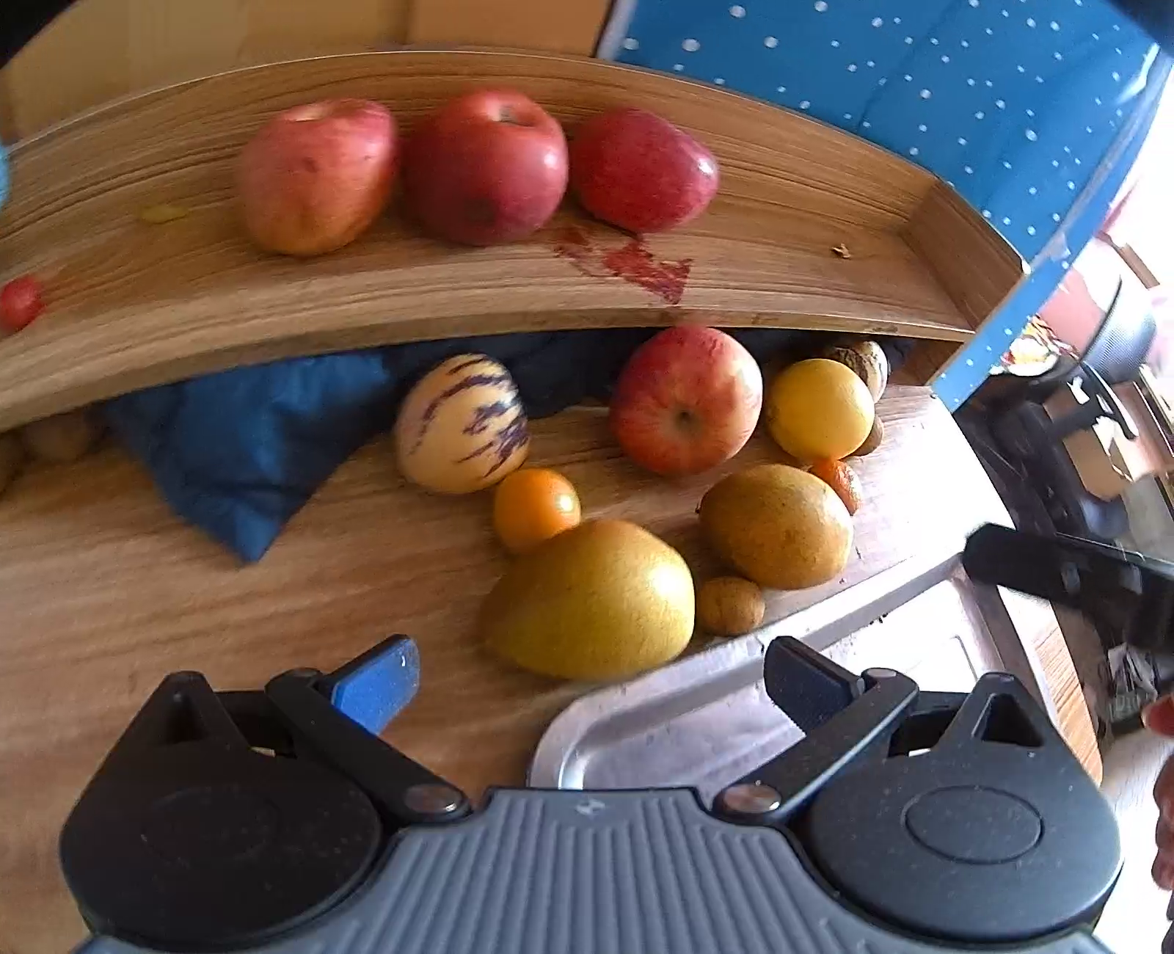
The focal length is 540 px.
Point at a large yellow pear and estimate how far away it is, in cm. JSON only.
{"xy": [591, 599], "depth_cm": 16.9}
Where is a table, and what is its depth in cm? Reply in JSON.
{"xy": [184, 588], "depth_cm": 16.9}
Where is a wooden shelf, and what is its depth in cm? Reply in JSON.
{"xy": [808, 243], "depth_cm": 28.7}
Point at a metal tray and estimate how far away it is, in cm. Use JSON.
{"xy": [698, 720], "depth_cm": 20.1}
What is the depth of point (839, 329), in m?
0.267
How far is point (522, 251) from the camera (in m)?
0.208
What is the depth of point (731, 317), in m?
0.234
